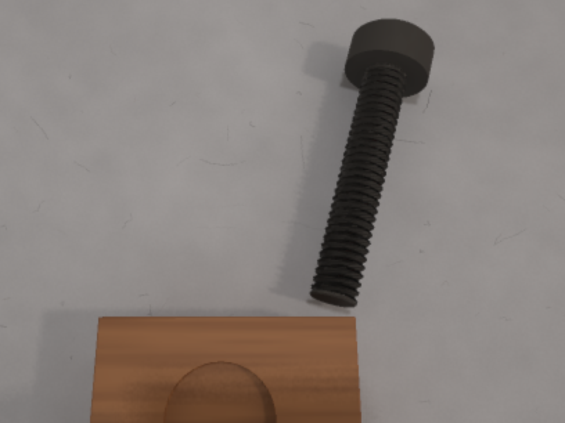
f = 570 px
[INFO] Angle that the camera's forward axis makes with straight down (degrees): 18 degrees
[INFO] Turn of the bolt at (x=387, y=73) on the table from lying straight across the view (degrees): 75 degrees
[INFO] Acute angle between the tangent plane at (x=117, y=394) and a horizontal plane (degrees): 0 degrees
